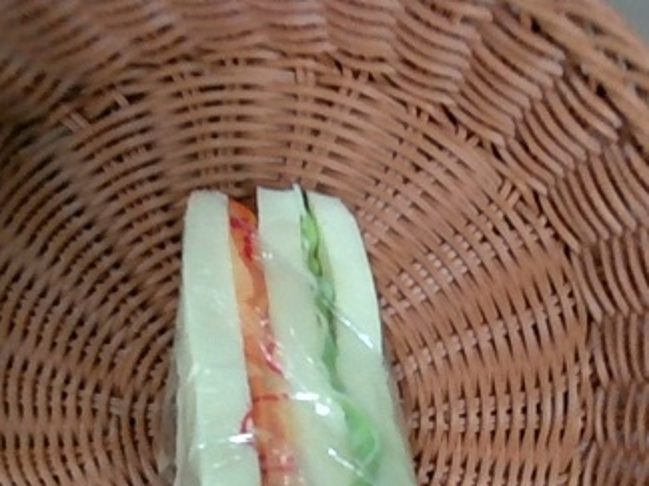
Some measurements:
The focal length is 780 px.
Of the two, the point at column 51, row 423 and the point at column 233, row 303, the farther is the point at column 51, row 423.
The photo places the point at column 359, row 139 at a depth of 23.8 cm.
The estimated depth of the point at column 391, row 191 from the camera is 23.8 cm.
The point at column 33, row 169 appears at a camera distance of 24.4 cm.
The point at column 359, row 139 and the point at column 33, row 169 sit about 10.0 cm from each other.
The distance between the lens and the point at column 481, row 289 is 23.7 cm.
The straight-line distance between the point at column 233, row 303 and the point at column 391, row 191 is 7.9 cm.
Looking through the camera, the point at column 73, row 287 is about 24.6 cm away.
